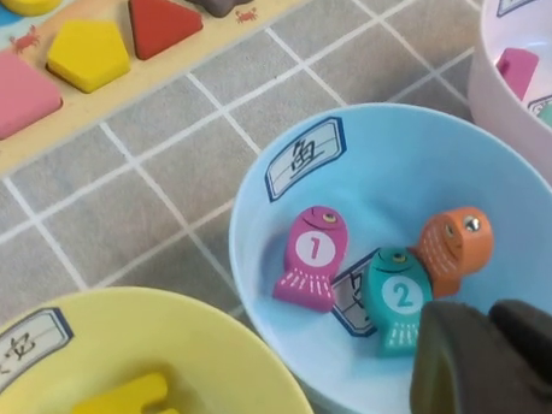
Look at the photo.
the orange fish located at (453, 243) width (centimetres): 2.9
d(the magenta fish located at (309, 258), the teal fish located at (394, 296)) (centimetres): 3.4
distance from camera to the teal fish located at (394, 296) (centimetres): 27.2
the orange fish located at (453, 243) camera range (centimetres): 25.9
